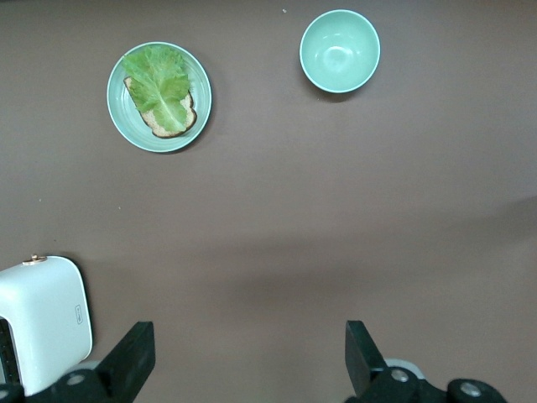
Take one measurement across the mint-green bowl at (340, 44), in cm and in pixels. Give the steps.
Real size ≈ 13.5 cm
Opposite edges: (299, 51), (379, 51)
Size in pixels = 379 - 299 = 80 px
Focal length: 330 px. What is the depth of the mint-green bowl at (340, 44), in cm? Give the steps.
Depth = focal length × real size / size in pixels = 330 × 13.5 / 80 = 55.7 cm
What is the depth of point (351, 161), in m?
0.619
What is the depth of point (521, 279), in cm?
62.9
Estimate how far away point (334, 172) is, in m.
0.624
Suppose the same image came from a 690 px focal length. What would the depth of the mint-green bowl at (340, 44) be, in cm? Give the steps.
Depth = focal length × real size / size in pixels = 690 × 13.5 / 80 = 116.4 cm
